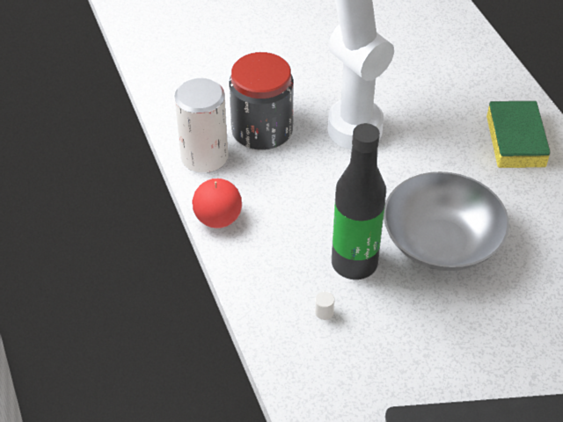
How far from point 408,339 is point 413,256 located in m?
0.10

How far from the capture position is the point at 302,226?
1369 mm

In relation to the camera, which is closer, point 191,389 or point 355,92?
point 355,92

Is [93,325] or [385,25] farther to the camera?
[93,325]

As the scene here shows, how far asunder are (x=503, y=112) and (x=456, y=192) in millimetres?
168

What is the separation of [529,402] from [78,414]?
4.265 feet

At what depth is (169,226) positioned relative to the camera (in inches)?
102.01

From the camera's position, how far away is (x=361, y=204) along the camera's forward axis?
1.21 m

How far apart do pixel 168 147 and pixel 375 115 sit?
0.29 metres

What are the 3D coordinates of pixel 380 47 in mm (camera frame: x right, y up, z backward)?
(126, 209, -1334)

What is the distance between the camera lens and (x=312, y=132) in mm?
1482

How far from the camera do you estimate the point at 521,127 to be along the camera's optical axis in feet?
4.75

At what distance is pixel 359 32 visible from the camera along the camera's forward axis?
130.9 centimetres

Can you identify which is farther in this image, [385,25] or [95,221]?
[95,221]

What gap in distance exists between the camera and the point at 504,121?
145.4 centimetres

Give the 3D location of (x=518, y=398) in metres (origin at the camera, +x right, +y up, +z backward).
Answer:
(0.269, -0.213, -1.188)

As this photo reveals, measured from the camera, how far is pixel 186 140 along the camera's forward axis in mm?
1386

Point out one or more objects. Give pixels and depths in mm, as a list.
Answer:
- sponge [517,134]: 1438 mm
- bottle [359,208]: 1209 mm
